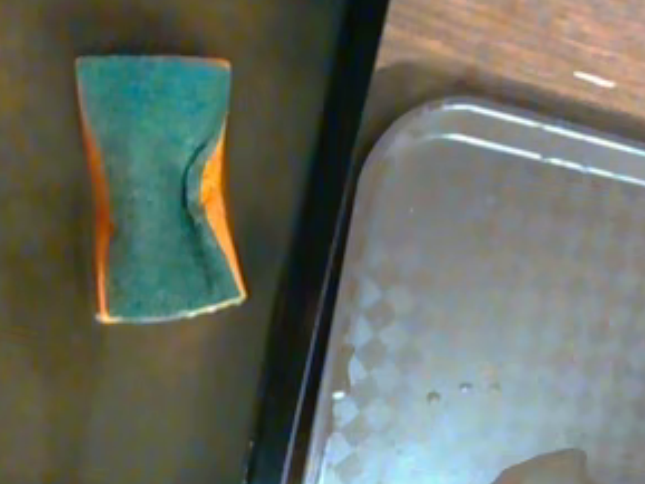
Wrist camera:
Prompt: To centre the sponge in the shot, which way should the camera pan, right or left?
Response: left

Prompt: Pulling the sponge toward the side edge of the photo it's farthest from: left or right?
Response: right

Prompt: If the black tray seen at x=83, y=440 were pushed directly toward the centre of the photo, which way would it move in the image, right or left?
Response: right

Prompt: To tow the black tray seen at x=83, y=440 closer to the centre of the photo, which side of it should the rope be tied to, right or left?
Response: right

